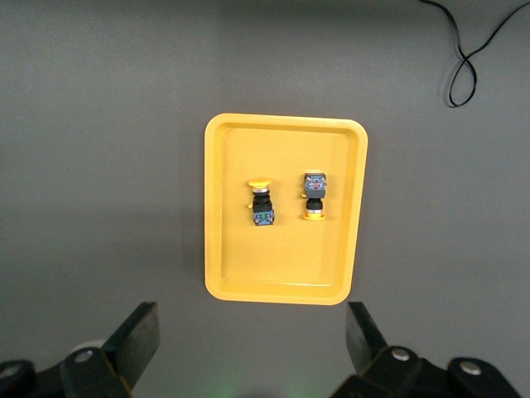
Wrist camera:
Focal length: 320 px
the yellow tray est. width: 26.3 cm
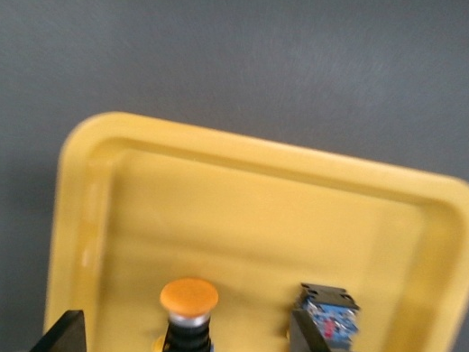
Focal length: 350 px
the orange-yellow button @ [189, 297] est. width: 3.8 cm
